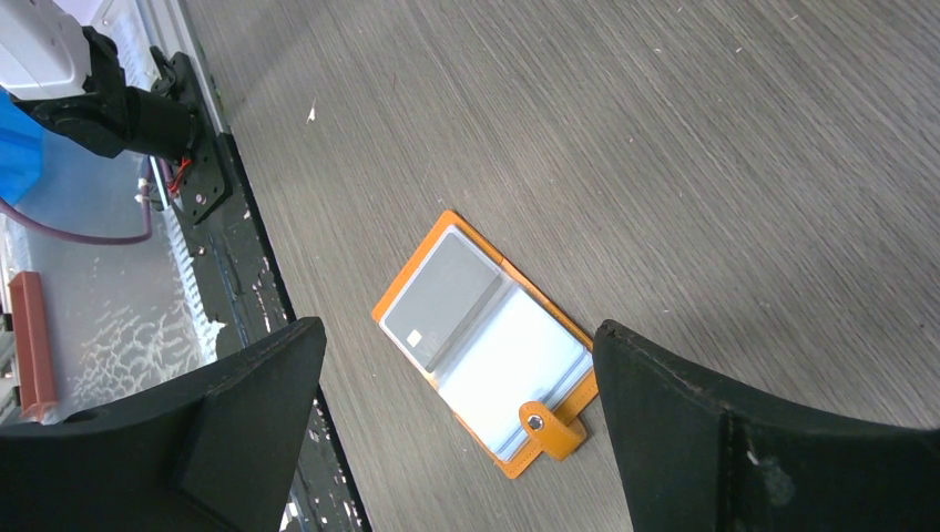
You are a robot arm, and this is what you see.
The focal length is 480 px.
The card holder at (x=488, y=338) lies ahead of the gripper tips, along the gripper axis, by 3.4 inches.
To bring the tool in line with the card holder at (x=488, y=338), nudge it right.
